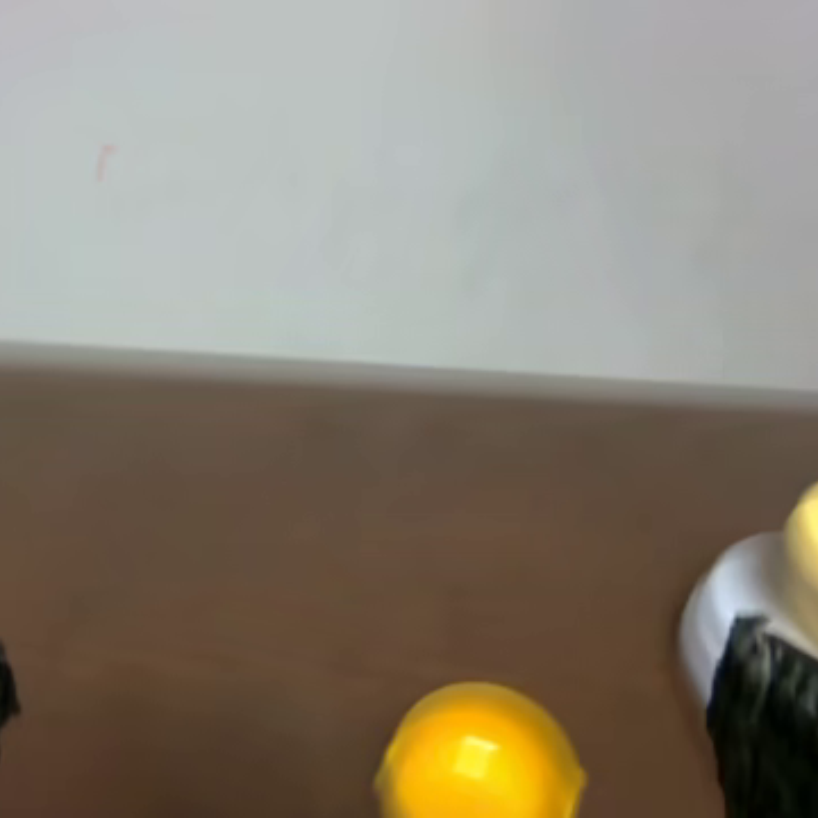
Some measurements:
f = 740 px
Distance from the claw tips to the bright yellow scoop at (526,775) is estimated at 21.4 cm.
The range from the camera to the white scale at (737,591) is 32.9 cm.
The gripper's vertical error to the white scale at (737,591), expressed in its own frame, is 14.6 cm down.
